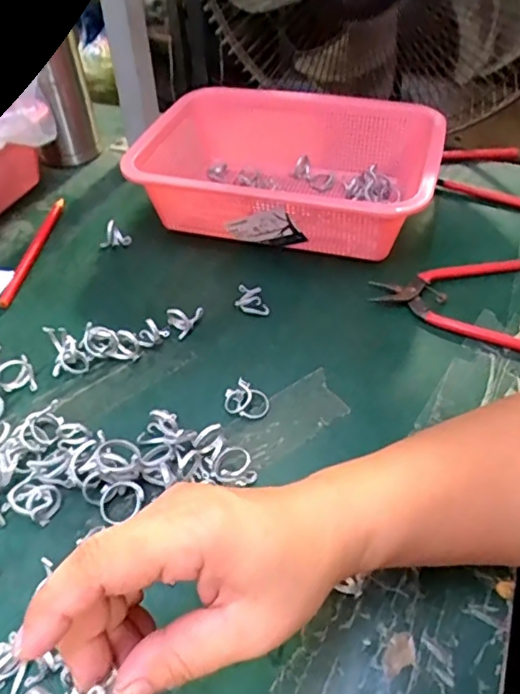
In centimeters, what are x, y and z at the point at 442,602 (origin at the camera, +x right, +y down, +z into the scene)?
(9.5, 13.3, 28.9)

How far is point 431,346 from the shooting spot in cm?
41.8

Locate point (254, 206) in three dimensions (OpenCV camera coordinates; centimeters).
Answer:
(-0.4, -11.6, 45.8)

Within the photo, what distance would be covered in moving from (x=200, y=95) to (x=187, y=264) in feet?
0.640

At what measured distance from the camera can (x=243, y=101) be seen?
1.838 feet

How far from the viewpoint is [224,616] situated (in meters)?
0.203

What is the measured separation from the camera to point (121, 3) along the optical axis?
51.6cm

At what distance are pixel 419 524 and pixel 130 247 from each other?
377 mm

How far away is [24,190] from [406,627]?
0.530 m

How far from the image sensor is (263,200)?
448mm

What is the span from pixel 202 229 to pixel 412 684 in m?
0.380

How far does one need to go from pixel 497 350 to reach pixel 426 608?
202mm

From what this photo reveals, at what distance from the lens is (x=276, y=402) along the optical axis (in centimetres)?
38.4

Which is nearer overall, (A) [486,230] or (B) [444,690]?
(B) [444,690]

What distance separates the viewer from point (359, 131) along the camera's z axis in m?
0.551

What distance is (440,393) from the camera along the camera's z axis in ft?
1.263

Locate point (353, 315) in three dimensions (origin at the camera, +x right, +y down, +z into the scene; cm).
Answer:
(7.5, -2.5, 44.4)

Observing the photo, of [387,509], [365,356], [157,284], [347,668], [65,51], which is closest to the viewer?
[387,509]

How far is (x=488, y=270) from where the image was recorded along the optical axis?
461 millimetres

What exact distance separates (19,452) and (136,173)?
248 mm

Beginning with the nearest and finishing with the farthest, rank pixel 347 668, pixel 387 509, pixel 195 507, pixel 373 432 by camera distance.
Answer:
pixel 195 507
pixel 387 509
pixel 347 668
pixel 373 432

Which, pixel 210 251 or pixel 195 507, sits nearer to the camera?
pixel 195 507

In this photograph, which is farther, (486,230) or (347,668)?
(486,230)
